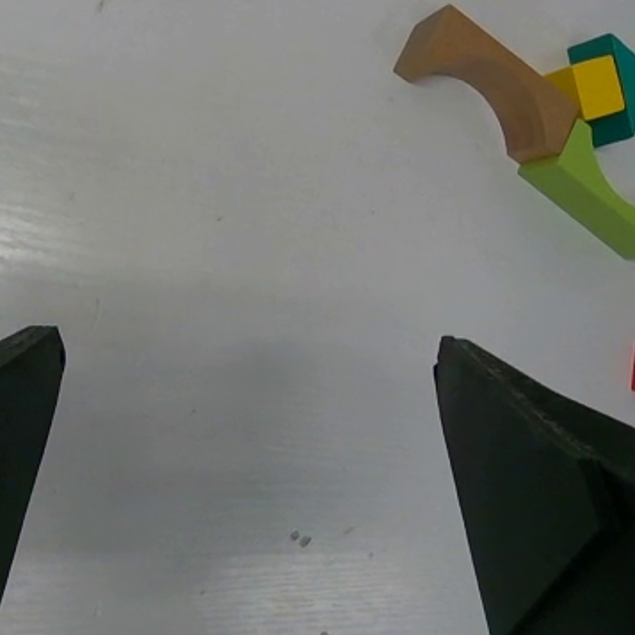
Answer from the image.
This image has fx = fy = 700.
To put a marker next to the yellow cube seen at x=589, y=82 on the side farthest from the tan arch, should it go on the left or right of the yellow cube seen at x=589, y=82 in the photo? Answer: right
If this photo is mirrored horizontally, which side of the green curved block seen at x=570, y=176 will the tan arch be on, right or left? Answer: right
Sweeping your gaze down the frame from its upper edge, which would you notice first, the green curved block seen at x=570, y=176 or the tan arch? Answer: the tan arch
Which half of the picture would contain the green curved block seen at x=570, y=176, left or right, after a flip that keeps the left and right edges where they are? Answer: right
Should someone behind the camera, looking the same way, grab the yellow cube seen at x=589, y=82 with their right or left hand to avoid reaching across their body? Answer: right
